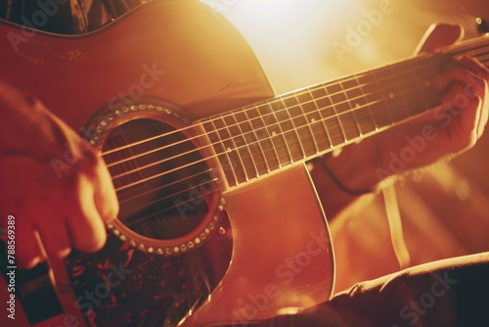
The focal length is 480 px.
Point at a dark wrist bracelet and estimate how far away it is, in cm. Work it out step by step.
Pixel: (341, 184)
Endpoints: (322, 166), (360, 195)
Size in the image = √((360 - 322)² + (195 - 166)²) = 48 px
Actual size ≈ 5.5 cm
Depth = focal length × actual size / size in the image = 480 × 5.5 / 48 = 55.0 cm
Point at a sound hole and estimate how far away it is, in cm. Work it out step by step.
Pixel: (157, 179)
Endpoints: (126, 122), (187, 233)
Size in the image = √((187 - 126)² + (233 - 122)²) = 127 px
Actual size ≈ 9.8 cm
Depth = focal length × actual size / size in the image = 480 × 9.8 / 127 = 37.0 cm
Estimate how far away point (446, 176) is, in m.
0.730
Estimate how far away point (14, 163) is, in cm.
30.0
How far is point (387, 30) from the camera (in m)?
0.735
